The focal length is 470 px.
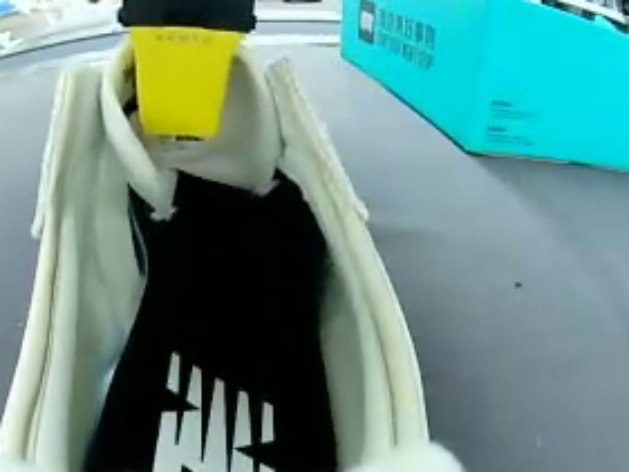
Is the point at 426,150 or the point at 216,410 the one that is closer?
the point at 216,410

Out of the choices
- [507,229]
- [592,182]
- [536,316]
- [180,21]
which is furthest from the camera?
[592,182]

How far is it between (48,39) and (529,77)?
48.82 inches

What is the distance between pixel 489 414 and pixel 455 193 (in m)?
0.181

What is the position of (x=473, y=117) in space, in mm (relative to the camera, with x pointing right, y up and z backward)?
(132, 101, -367)

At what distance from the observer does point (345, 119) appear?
0.420 metres

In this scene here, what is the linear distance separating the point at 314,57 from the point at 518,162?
382 mm

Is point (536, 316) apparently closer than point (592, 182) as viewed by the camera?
Yes

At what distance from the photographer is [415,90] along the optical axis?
1.502 ft

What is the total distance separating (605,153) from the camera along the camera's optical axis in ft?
1.332

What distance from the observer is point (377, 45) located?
53.1cm

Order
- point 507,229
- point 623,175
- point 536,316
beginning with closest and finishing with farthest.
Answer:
point 536,316
point 507,229
point 623,175

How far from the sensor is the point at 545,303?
22.3 cm

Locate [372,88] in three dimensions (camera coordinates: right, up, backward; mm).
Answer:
(70, 170, -520)

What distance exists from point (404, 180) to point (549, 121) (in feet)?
0.557

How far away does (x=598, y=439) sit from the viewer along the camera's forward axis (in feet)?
0.506

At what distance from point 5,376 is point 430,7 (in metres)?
0.436

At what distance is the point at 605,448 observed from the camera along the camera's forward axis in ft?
0.494

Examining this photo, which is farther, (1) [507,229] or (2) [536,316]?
(1) [507,229]

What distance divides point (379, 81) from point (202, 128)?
473mm

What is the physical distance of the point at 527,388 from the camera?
175mm

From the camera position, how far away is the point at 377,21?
1.711 feet

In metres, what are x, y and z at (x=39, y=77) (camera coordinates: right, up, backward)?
(-0.420, 0.279, -0.636)
